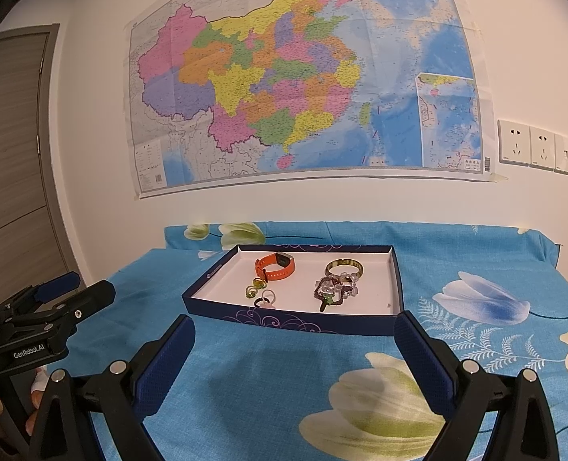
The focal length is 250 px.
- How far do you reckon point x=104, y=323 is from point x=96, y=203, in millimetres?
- 761mm.
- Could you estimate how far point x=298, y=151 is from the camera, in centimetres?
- 48.7cm.
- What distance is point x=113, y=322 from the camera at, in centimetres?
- 31.7cm.
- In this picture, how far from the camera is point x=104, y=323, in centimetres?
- 31.2cm.
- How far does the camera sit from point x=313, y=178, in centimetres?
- 49.6cm.
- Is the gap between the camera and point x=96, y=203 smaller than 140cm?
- Yes.
